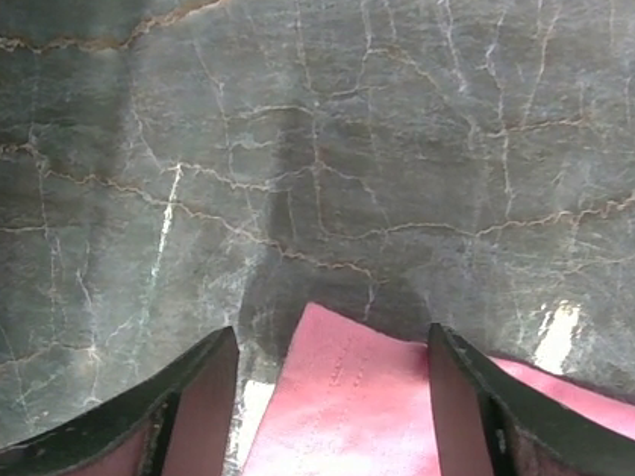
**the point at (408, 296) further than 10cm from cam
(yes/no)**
yes

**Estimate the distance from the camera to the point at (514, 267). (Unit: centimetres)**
The depth is 14.7cm.

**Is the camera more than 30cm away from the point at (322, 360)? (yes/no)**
no

